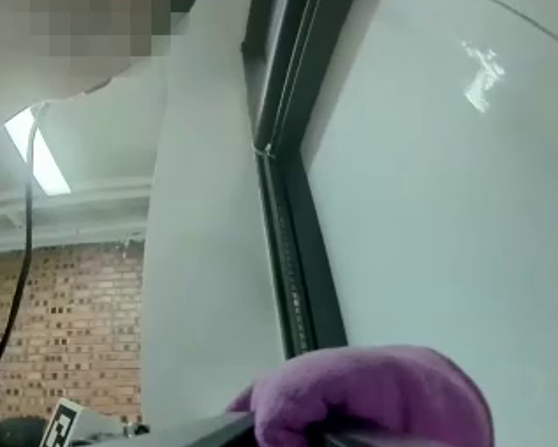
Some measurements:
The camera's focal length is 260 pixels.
How do the point at (x=518, y=414) and the point at (x=477, y=338) compare, which is closer to the camera?
the point at (x=518, y=414)
how far behind the point at (x=166, y=398), depth-wise, is the point at (x=298, y=41)? Measure in cm.
about 8.8 centimeters
Is the point at (x=203, y=263) located more distant from the camera compared to the cloth near (x=388, y=389)?
yep
Could you estimate how far the point at (x=509, y=157) is from the camera? Measure in cm.
about 18.5 centimeters
What distance is the point at (x=419, y=212) from the camera at? Measure in cm.
about 29.0 centimeters
Estimate the real-world distance between the point at (x=509, y=157) and the cloth near (x=388, y=389). Measure in cm.
about 22.2 centimeters
How long would a straight line from the point at (x=518, y=414) to the point at (x=166, y=398) be? Measure in cm.
about 52.0 centimeters
